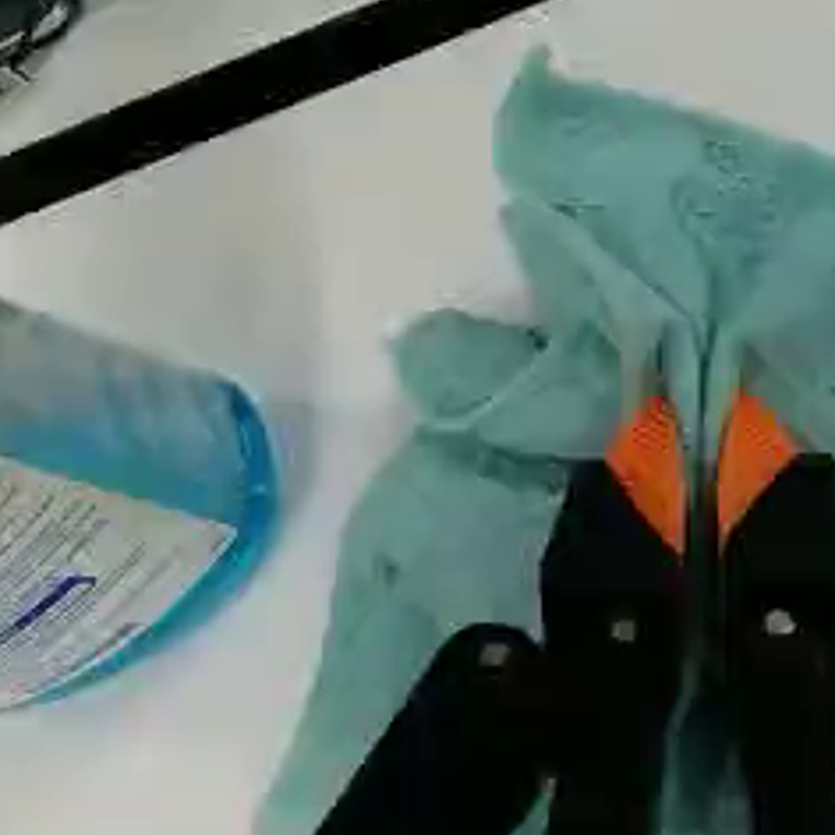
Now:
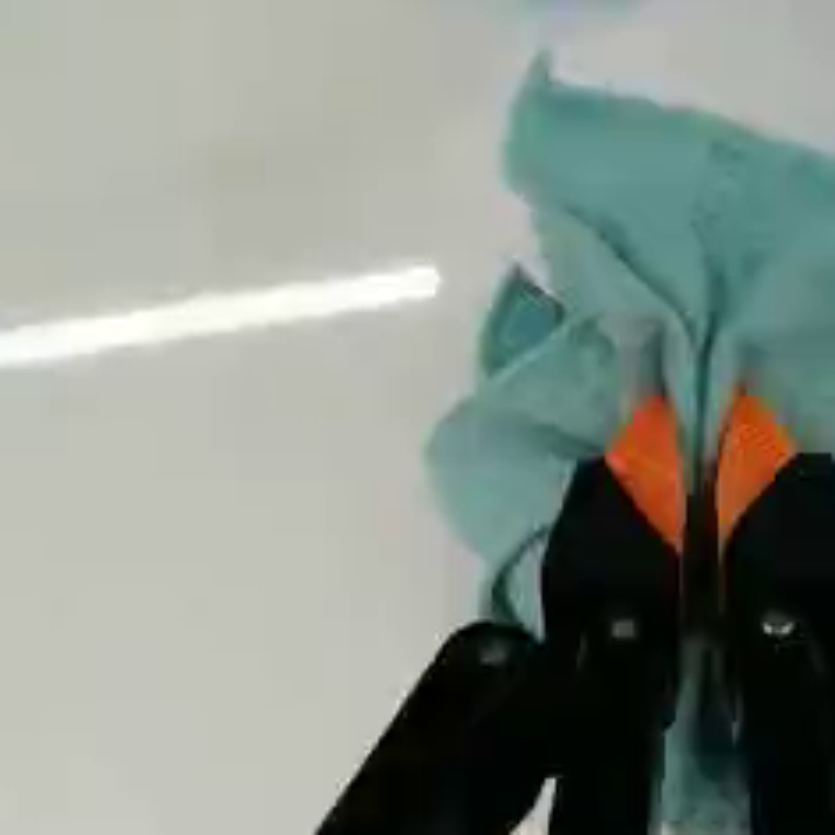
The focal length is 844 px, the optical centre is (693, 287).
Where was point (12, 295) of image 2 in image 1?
out of view
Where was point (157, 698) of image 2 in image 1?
out of view
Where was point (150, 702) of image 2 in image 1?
out of view
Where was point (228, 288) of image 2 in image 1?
out of view
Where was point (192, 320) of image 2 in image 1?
out of view
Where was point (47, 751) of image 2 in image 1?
out of view
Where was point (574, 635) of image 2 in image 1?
on the gripper
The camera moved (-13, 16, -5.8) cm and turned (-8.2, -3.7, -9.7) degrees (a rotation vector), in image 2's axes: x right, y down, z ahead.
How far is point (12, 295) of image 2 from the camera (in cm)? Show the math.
Same point in image 1: out of view, so can't triangulate
Depth ≈ 31.9 cm
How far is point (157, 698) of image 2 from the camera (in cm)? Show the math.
Same point in image 1: out of view, so can't triangulate
Depth ≈ 26.2 cm
